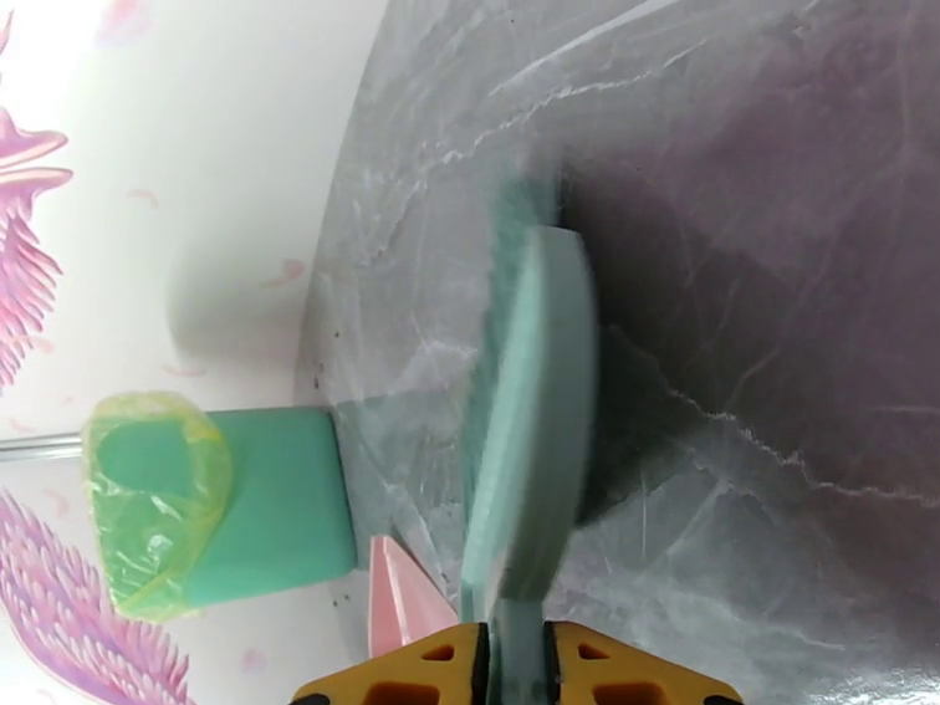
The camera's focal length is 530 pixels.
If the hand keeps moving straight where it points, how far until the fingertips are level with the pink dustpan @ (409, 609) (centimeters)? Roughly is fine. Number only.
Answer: 17
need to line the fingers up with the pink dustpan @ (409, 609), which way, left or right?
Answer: left
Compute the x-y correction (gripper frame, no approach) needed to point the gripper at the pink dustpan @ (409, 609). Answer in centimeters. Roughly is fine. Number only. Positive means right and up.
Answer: [-7, -21]
